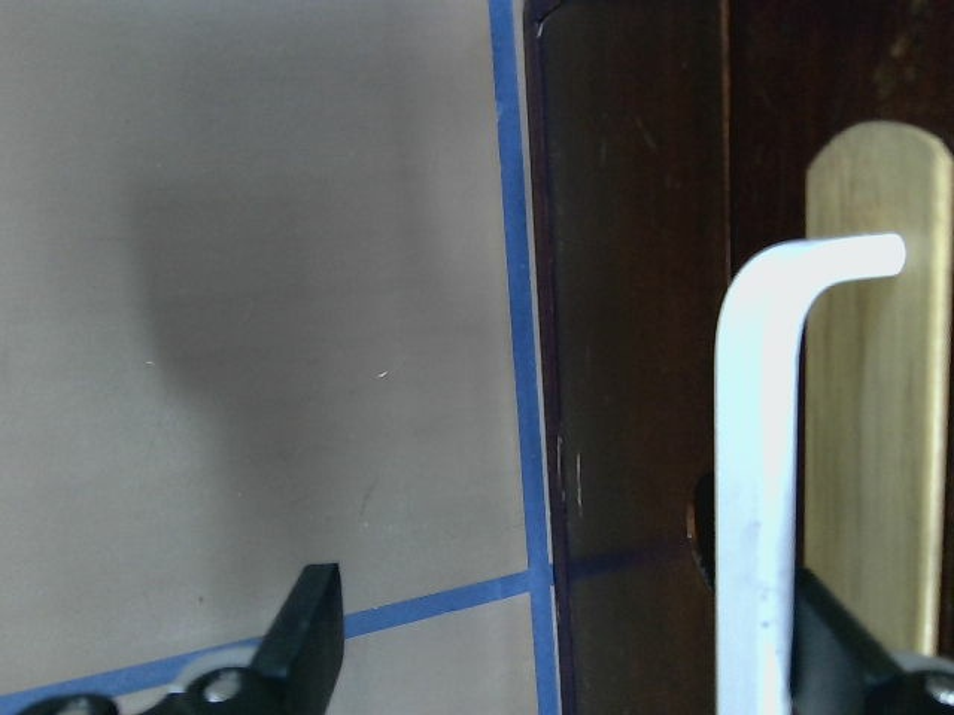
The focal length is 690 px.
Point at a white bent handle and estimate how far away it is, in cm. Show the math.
Location: (772, 291)
Edges: (717, 663), (824, 239)
Apparent size = √((824 - 717)² + (663 - 239)²) = 437 px
Physical size ≈ 8.4 cm
Distance = focal length × physical size / apparent size = 690 × 8.4 / 437 = 13.3 cm
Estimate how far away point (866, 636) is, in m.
0.115
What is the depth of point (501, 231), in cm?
27.3
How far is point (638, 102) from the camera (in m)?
0.203
